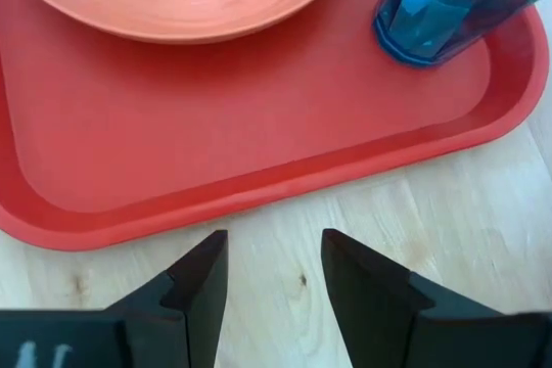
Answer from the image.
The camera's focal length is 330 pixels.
remaining TCP advance to the tray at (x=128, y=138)?
a. 44 millimeters
b. 66 millimeters
c. 97 millimeters
c.
How much do I need to move up or down, in my own frame, to center the gripper on the tray?
13 millimeters up
What left-right shift would put the TCP in line with the tray?
a. 78 millimeters to the left
b. 78 millimeters to the right
a.
